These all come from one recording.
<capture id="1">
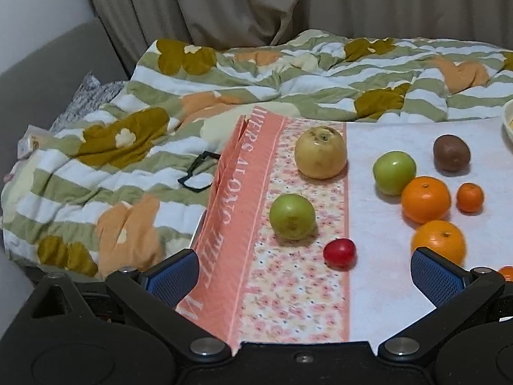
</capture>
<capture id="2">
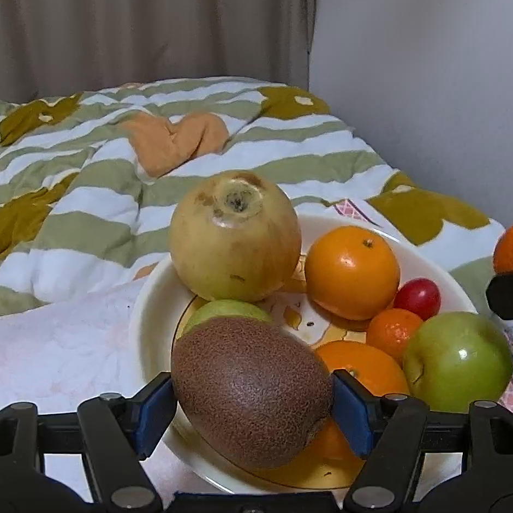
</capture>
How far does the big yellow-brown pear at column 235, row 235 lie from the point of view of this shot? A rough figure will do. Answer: Looks like 0.19 m.
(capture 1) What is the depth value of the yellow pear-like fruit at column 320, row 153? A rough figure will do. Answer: The depth is 0.42 m.
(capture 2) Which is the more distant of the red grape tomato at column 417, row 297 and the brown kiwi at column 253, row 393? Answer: That would be the red grape tomato.
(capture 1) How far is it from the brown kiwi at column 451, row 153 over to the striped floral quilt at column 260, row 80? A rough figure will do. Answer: approx 0.83 m
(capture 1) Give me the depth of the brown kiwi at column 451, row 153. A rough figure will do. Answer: The brown kiwi at column 451, row 153 sits about 0.41 m away.
